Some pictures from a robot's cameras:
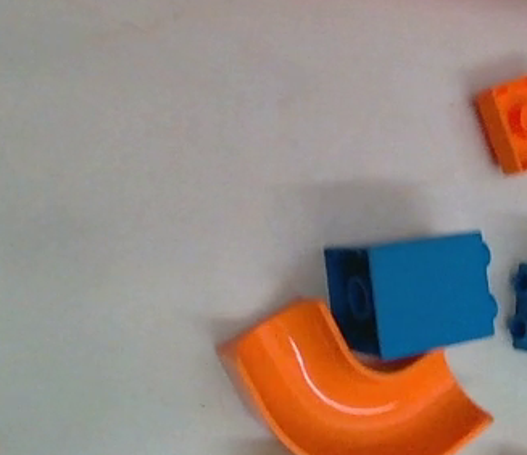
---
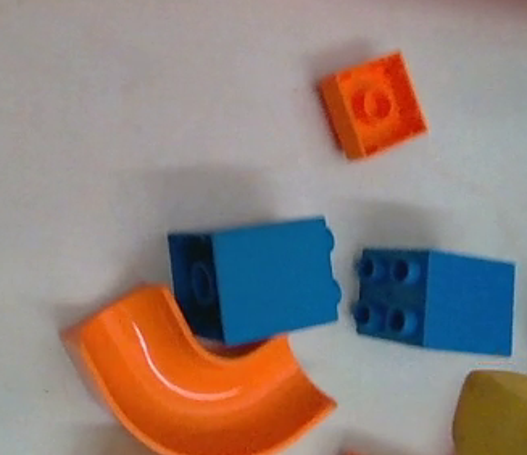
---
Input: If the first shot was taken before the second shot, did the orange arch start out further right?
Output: Yes.
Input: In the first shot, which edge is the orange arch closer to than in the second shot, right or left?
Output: Right.
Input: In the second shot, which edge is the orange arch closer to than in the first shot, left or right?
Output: Left.
